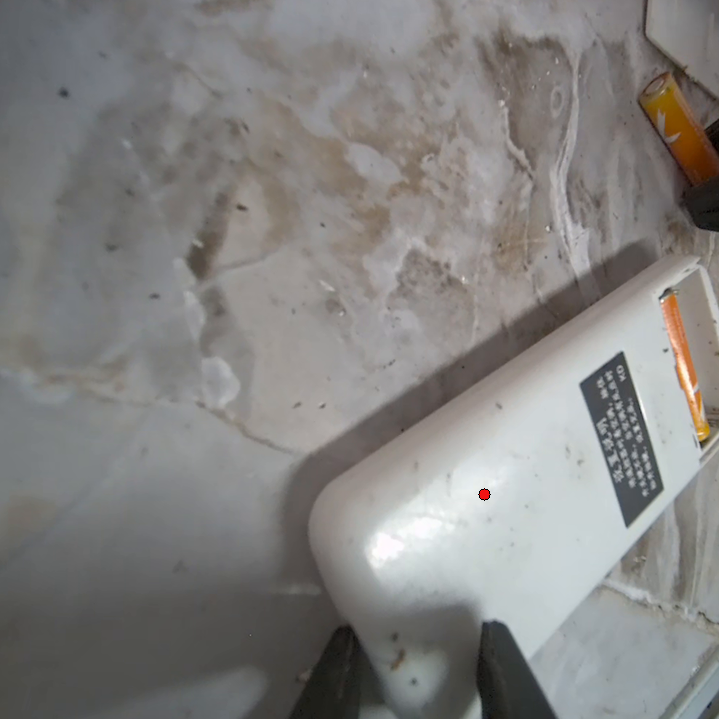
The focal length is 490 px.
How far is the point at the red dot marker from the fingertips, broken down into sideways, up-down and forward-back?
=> 14 mm to the right, 26 mm up and 15 mm forward, relative to the hand.
